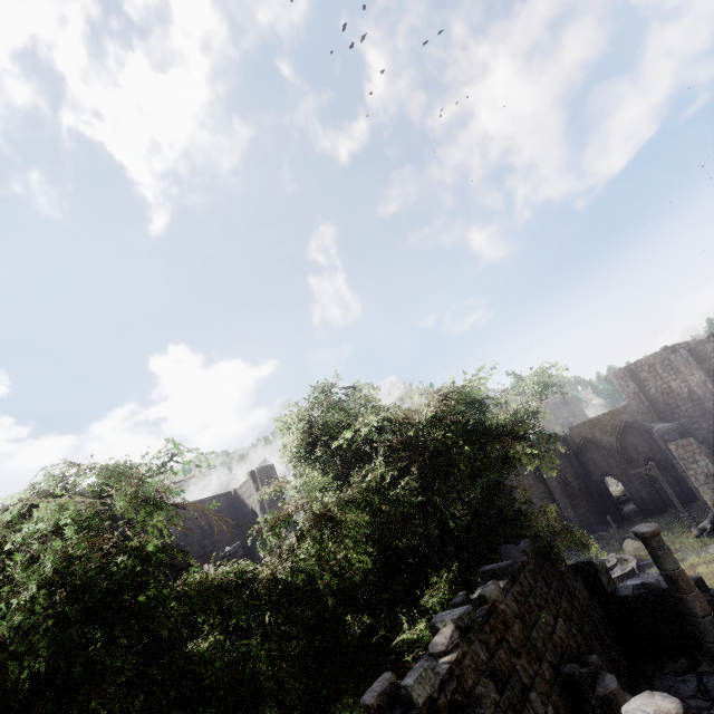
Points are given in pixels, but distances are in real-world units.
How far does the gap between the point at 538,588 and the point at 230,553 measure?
12.7 metres

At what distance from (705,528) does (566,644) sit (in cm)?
2390

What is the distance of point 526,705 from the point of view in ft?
19.7

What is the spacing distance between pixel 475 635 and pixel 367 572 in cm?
521

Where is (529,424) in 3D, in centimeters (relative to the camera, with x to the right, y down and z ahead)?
(456, 178, 944)

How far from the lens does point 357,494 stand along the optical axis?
8.67 m

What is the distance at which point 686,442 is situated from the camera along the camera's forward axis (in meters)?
22.5

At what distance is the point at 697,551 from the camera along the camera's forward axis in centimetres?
2069

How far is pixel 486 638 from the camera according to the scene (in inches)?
247

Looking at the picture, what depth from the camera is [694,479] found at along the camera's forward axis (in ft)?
72.5

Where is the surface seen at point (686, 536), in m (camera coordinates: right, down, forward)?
(21.83, 11.86, 23.64)

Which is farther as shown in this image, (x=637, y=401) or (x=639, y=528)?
(x=637, y=401)

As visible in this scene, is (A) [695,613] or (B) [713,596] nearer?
(A) [695,613]

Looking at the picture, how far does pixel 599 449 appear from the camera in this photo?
3728 cm

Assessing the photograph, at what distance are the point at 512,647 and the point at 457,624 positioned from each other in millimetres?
1484

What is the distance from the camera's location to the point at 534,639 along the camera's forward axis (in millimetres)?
7324

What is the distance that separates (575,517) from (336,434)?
34.6 metres

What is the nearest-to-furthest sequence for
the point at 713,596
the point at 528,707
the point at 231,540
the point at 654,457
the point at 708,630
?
the point at 528,707, the point at 708,630, the point at 713,596, the point at 231,540, the point at 654,457

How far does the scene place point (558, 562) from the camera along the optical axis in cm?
971

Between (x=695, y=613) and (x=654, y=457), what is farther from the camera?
(x=654, y=457)

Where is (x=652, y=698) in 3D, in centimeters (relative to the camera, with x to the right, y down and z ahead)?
(326, 378, 395)

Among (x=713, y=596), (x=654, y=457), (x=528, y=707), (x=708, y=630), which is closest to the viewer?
(x=528, y=707)

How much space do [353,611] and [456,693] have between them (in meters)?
6.57
